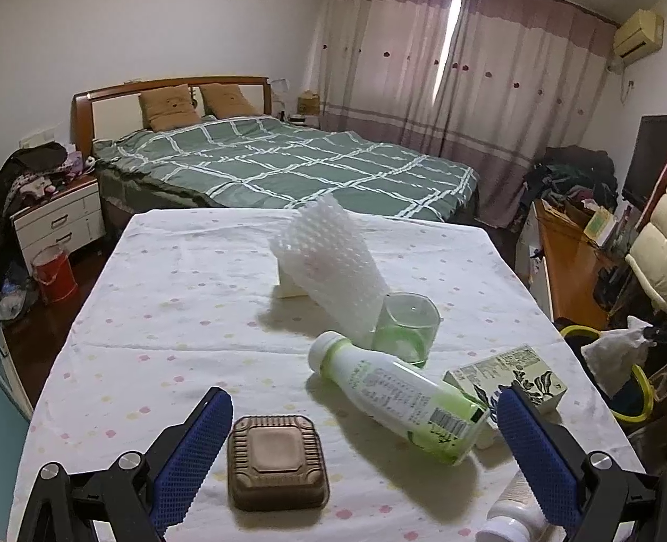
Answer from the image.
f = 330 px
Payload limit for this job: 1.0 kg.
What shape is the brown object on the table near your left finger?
It is roughly square with rounded corners.

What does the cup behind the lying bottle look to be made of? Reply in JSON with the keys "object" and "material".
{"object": "cup", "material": "clear glass or clear plastic"}

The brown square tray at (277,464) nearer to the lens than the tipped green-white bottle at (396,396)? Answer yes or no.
yes

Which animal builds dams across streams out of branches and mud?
The beaver

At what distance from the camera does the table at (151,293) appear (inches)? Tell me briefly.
Its depth is about 13.7 inches.

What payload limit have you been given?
1.0 kg

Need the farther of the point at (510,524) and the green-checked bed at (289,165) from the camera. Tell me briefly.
The green-checked bed is the farther one.

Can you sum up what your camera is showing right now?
A bedroom with a cloth-covered table in front of my gripper, holding a bottle lying on its side, a glass, a box, some bubble wrap and a brown container, with a bed behind it.

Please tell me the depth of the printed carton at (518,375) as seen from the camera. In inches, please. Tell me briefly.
Around 10.3 inches.

